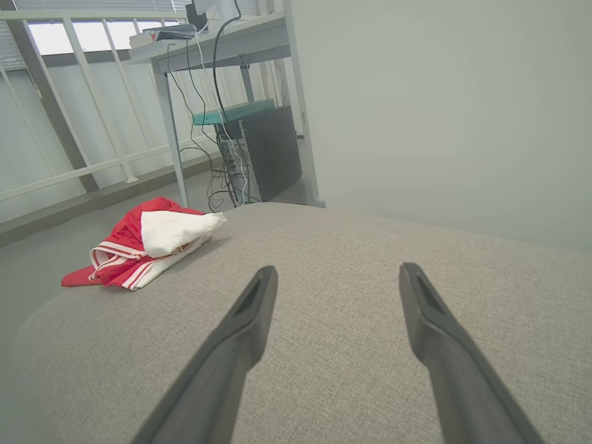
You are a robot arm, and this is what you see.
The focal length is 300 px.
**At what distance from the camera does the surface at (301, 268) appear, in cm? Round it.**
Approximately 39 centimetres

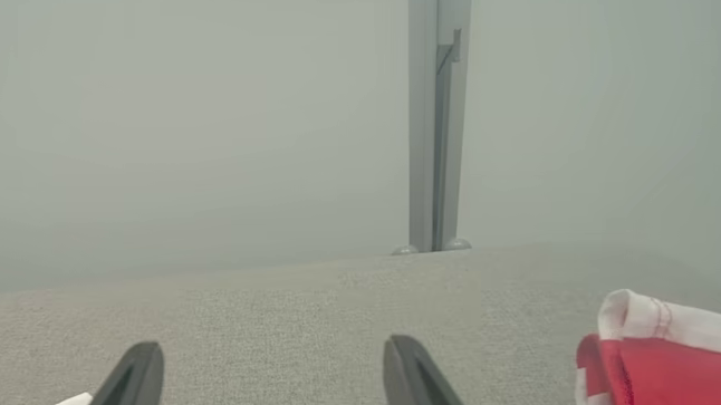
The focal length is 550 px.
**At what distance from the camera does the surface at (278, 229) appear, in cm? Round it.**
Approximately 75 centimetres

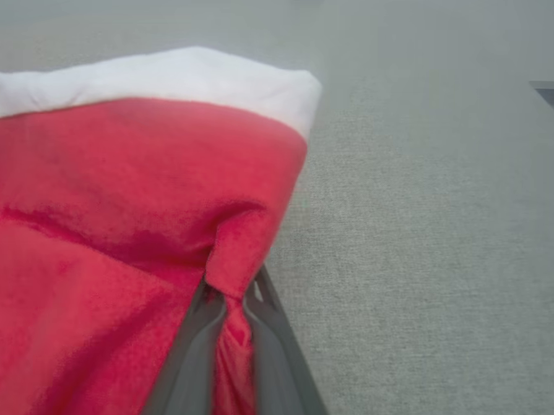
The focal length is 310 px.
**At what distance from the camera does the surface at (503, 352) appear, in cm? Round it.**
Approximately 16 centimetres

